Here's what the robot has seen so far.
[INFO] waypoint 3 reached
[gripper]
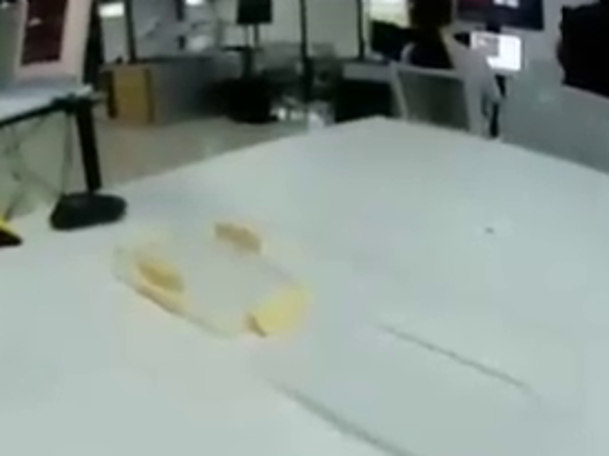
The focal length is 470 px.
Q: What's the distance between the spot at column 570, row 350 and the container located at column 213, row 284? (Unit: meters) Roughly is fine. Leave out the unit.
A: 0.33
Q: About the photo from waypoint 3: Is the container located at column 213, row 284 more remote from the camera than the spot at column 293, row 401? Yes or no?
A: yes
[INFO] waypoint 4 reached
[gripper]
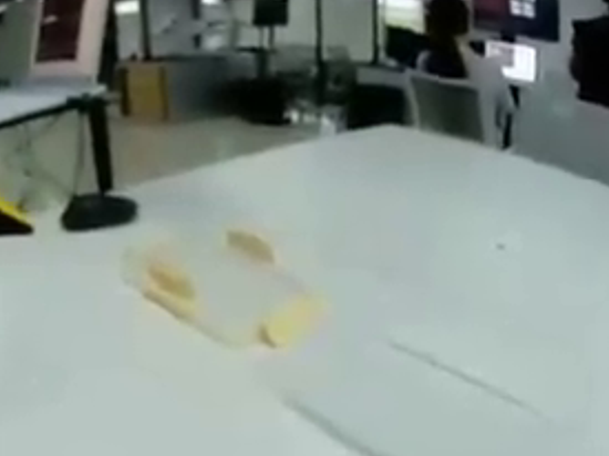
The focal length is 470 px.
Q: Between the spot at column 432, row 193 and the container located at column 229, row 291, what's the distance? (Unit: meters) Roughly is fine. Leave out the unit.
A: 0.44
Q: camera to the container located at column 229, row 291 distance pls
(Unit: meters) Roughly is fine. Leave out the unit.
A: 0.42
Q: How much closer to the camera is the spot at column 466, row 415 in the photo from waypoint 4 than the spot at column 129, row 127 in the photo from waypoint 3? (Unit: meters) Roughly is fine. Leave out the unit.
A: 4.41
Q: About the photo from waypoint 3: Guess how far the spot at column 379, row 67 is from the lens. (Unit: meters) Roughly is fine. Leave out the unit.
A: 4.48
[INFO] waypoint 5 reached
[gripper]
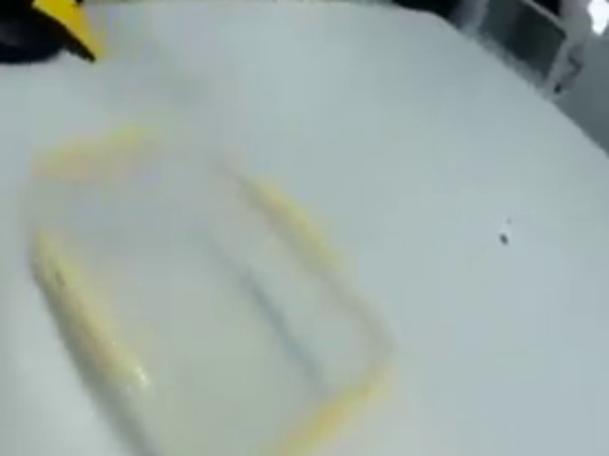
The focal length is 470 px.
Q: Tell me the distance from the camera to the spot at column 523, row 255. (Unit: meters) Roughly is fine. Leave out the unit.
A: 0.42
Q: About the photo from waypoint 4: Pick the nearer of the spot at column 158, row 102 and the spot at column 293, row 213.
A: spot at column 293, row 213
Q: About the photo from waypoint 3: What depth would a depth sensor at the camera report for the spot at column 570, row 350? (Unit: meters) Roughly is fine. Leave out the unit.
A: 0.35
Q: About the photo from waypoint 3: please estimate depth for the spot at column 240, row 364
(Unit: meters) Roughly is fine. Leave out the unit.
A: 0.32
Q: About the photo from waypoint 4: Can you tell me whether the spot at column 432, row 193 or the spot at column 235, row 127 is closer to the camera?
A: spot at column 432, row 193
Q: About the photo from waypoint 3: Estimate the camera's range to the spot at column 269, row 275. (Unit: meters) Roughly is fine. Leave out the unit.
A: 0.43
